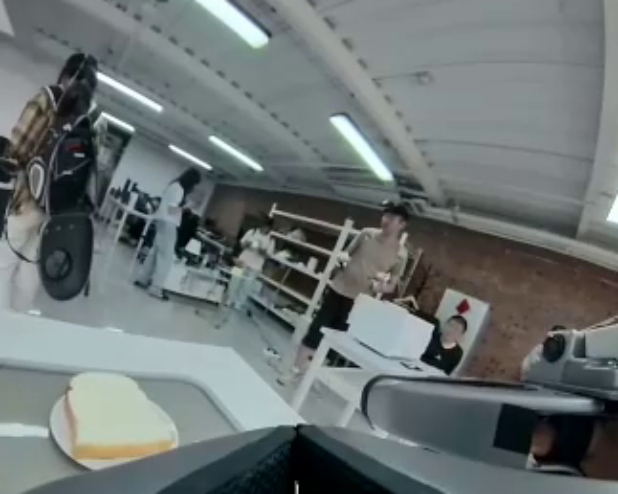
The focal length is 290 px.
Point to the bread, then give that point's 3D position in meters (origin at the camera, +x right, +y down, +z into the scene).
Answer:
(117, 418), at (-0.224, 0.197, 0.264)

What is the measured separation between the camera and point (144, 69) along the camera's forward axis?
3.916 meters

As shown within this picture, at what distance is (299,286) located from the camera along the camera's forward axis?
4.830m

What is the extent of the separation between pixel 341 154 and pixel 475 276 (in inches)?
104.23

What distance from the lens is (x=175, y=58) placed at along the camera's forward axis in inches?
123.53

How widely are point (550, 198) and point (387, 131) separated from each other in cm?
206.8

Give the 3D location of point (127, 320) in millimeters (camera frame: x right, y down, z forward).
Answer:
(-1609, 628, 2240)

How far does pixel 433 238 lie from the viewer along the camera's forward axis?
415.1 cm

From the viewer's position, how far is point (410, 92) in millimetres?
2583

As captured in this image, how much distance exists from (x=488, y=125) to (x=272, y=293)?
402.1 centimetres

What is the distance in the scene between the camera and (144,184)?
210.89 inches

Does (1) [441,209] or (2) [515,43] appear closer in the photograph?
(2) [515,43]

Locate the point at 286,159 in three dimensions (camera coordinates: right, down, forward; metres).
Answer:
(-0.420, -1.634, 5.348)

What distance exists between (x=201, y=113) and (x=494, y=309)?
558.3 centimetres

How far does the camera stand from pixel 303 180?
5485 millimetres

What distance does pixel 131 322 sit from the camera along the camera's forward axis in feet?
7.338

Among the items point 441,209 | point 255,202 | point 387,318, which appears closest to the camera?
point 387,318

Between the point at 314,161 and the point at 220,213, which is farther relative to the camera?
the point at 220,213
